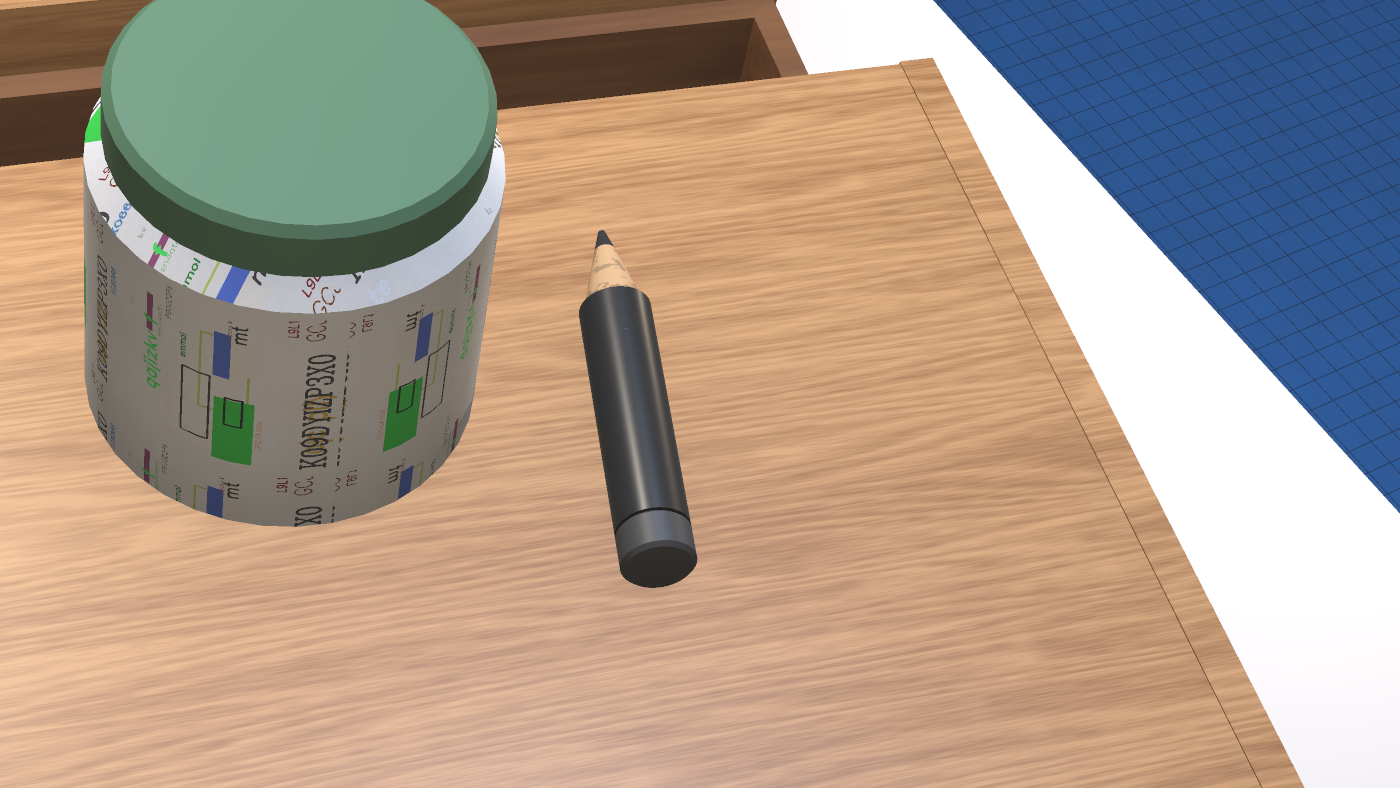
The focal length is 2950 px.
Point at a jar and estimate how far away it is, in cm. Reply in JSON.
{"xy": [288, 251], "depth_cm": 58.3}
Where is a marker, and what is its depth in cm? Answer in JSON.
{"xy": [635, 426], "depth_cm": 66.4}
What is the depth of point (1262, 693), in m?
1.22
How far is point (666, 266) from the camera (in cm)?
72.1
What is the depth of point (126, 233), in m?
0.60
